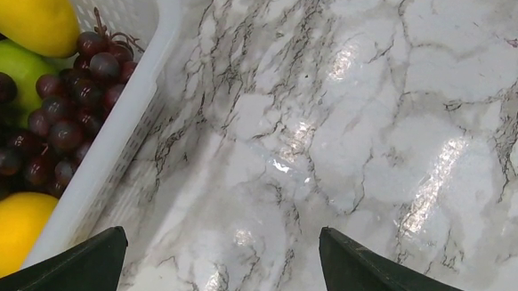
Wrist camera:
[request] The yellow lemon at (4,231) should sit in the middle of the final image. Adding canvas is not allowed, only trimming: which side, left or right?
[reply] right
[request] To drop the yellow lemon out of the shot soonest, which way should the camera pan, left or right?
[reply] right
